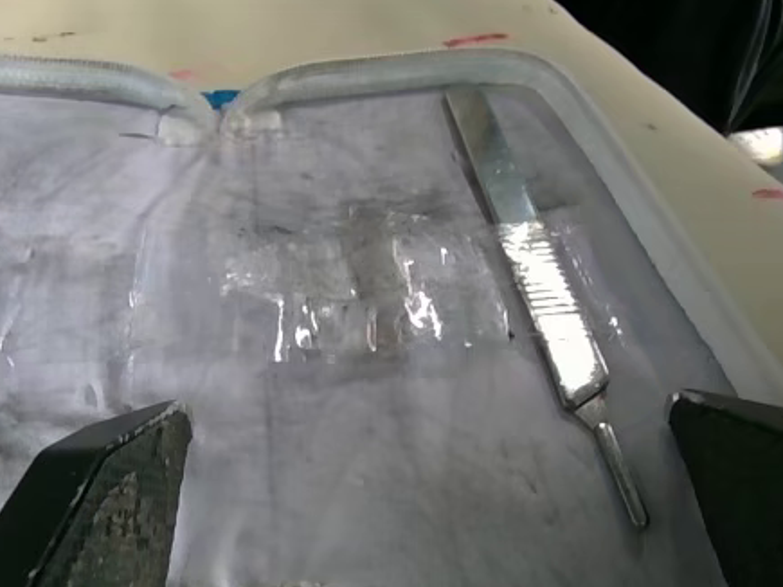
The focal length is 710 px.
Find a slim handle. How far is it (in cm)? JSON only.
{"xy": [605, 438], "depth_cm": 10.0}
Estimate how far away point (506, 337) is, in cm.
11.3
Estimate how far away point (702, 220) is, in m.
0.142
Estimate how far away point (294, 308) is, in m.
0.117
